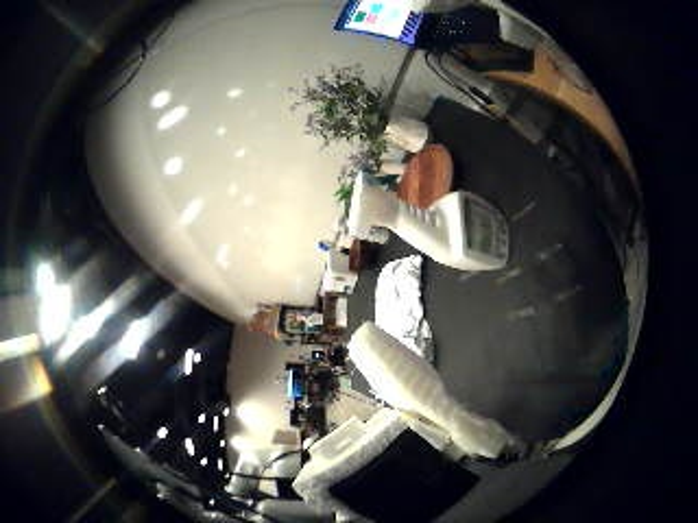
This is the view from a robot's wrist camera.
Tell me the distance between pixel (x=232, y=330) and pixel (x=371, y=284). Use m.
Looks like 6.42 m.
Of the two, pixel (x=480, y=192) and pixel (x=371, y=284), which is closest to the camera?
Pixel (x=480, y=192) is closest.
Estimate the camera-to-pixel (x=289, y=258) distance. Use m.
Around 1.48 m.
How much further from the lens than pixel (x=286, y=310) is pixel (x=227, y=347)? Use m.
Just about 1.93 m.
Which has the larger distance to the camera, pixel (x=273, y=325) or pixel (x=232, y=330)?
Probably pixel (x=232, y=330).
